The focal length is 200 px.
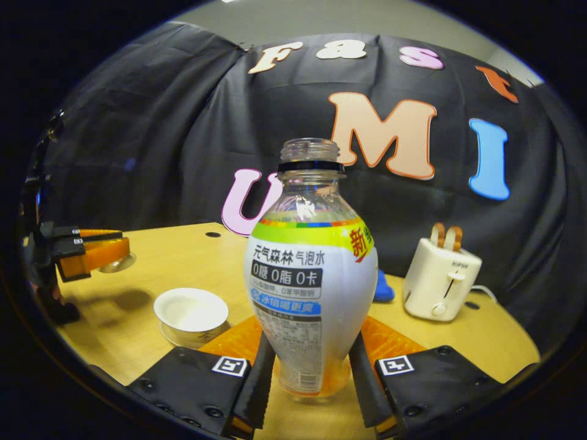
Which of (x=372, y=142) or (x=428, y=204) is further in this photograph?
(x=372, y=142)

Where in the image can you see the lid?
[118, 264]

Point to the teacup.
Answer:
[191,311]

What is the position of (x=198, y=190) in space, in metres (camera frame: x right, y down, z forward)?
(-0.529, -0.186, 0.996)

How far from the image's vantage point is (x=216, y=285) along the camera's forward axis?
1.196 ft

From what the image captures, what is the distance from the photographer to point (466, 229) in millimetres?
432

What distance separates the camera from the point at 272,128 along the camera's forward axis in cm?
80.5

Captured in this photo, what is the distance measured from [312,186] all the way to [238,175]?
0.879m

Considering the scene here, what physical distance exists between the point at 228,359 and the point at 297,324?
4.5 centimetres

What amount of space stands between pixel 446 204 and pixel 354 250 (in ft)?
1.979

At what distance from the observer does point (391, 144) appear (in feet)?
1.820

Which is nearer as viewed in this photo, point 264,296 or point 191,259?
point 264,296

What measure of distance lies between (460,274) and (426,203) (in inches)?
12.74

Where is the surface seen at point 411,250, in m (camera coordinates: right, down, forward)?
(0.374, 0.109, 0.541)

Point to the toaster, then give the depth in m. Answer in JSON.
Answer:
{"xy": [440, 278], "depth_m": 0.280}

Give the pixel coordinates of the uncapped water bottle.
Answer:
[310, 286]

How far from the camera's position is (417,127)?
49.8cm

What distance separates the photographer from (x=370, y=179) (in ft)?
1.980

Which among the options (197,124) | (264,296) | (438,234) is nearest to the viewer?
(264,296)

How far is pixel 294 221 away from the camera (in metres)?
0.070

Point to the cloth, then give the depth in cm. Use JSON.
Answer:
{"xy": [382, 286], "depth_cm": 40.8}

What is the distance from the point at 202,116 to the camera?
983 millimetres
